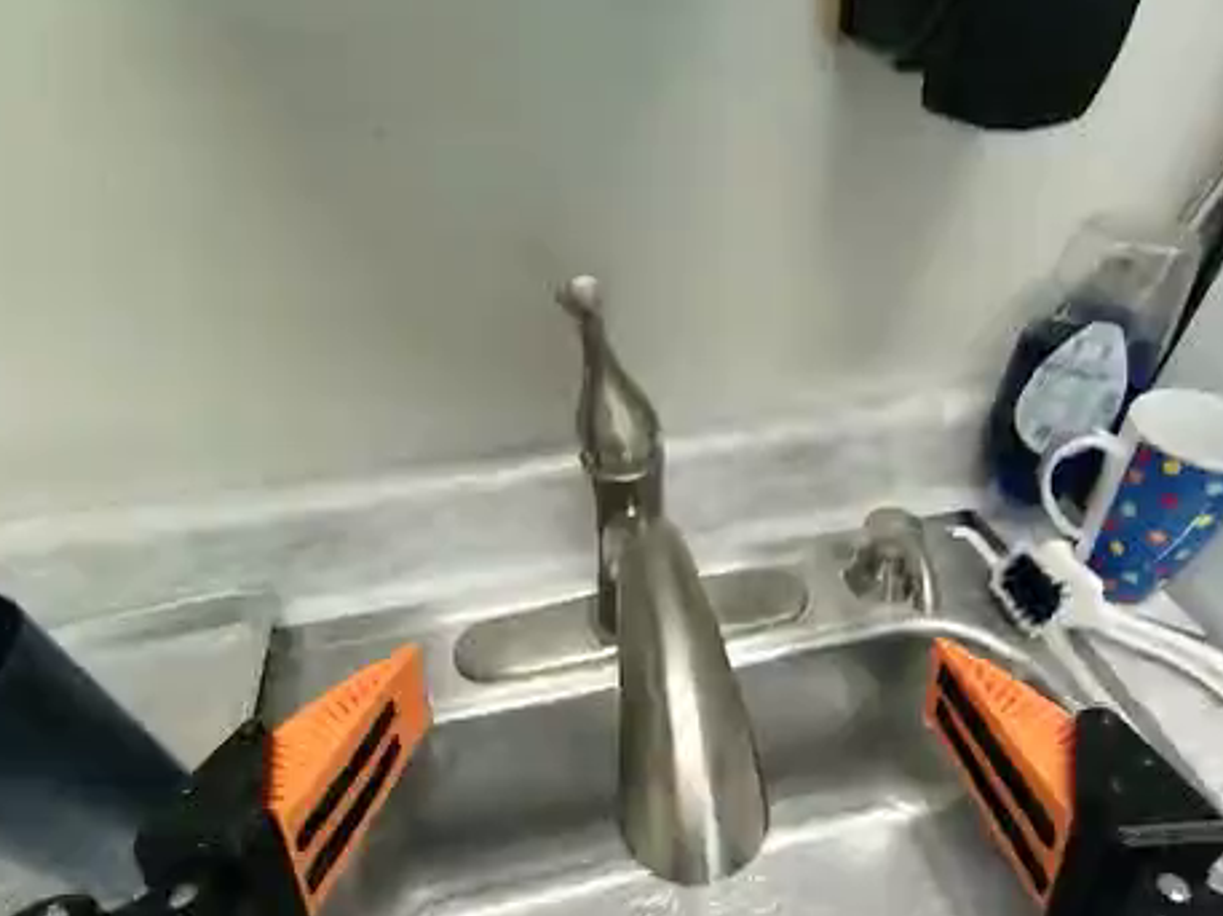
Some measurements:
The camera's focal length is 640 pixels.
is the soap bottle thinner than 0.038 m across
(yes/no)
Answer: no
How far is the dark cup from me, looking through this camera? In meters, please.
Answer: ~0.257 m
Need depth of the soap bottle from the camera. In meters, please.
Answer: ~0.436 m
